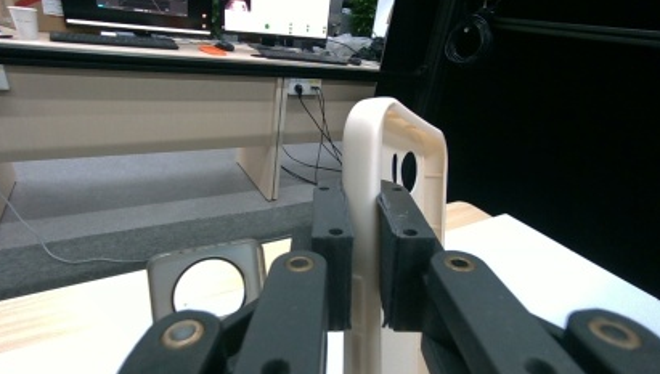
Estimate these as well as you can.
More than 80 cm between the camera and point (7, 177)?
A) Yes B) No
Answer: A
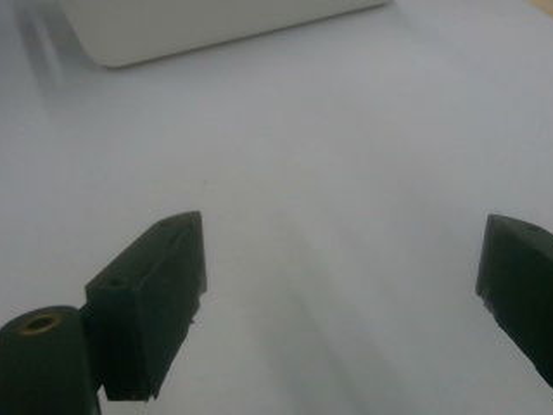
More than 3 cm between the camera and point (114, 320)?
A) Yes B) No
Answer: A
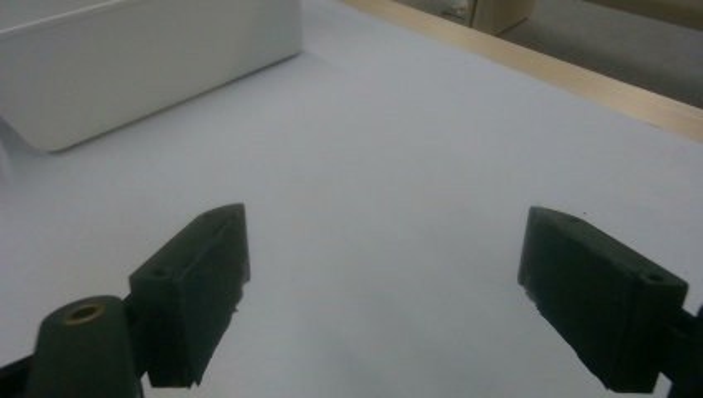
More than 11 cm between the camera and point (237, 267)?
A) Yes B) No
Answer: B
